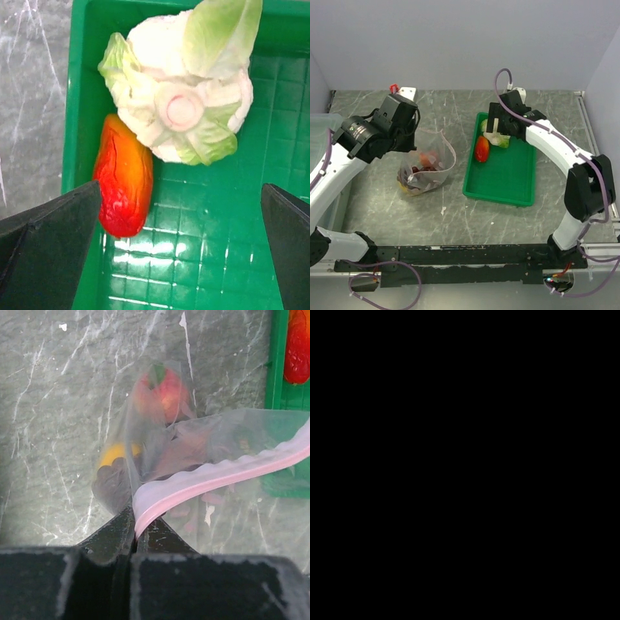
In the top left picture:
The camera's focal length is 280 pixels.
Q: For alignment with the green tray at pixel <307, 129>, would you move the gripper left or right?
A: right
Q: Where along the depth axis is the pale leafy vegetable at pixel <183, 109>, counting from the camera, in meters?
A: 0.190
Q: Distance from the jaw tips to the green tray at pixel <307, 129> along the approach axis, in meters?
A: 0.110
